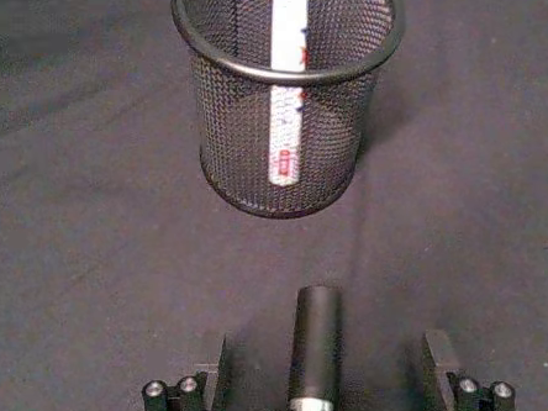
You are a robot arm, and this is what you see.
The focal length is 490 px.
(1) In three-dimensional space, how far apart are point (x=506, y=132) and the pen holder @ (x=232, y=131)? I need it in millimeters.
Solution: ~174 mm
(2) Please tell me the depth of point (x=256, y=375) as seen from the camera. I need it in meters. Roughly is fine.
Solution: ~0.20 m
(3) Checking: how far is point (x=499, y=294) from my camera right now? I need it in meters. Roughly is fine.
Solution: ~0.22 m
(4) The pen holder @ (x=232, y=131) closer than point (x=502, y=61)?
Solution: yes
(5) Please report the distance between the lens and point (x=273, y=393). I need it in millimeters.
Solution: ~198 mm
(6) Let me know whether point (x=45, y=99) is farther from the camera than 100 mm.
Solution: yes
